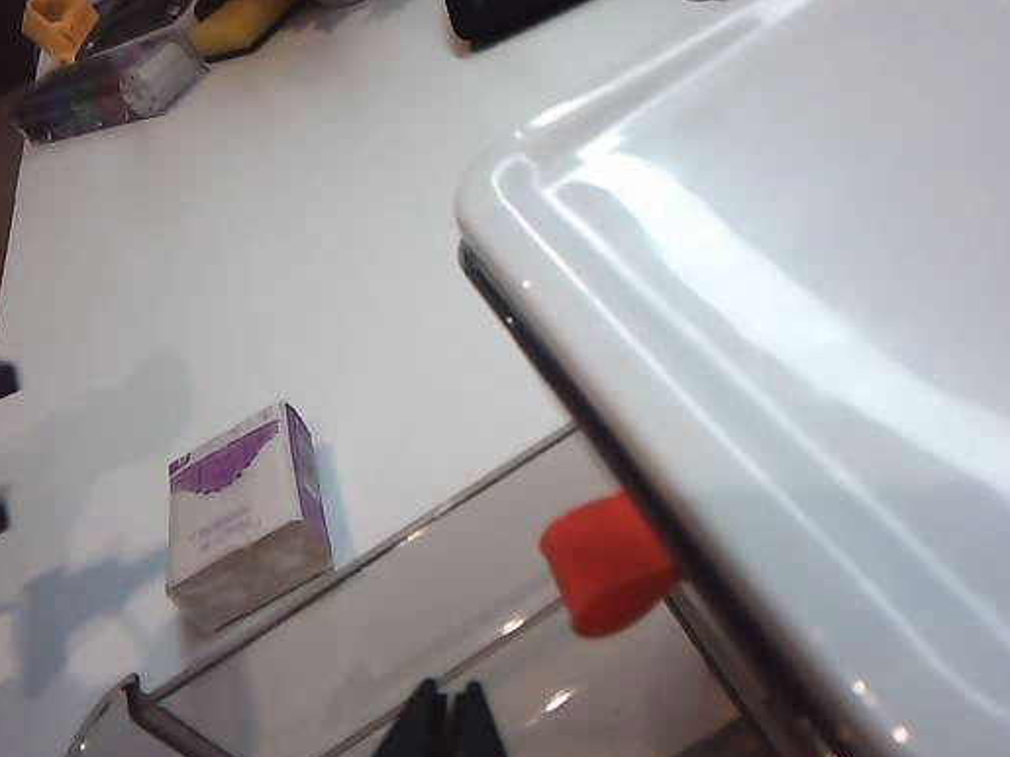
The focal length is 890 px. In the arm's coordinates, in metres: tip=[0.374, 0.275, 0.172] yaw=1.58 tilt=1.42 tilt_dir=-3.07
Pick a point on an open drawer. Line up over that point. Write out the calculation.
Open drawer: at (322, 659)
Spot straight below the gripper: below the picture
Gap right in the picture: about -0.119 m
Gap up in the picture: about 0.112 m
Picture right, in the arm's axes = (cos(yaw), sin(yaw)) = (cos(1.58), sin(1.58)) = (-0.009, 1.000)
Picture up, in the arm's axes = (-sin(yaw), cos(yaw)) = (-1.000, -0.009)
Move = gap right * picture right + gap up * picture up = -0.119 * (-0.009, 1.000) + 0.112 * (-1.000, -0.009) = (-0.111, -0.120) m
Goal = tip + move = (0.374, 0.275) + (-0.111, -0.120) = (0.263, 0.155) m
Distance to move = sqrt((-0.111)^2 + (-0.120)^2) = 0.163 m
Lined up to begin with (within 0.02 m)? 0.163 >= 0.02, so no
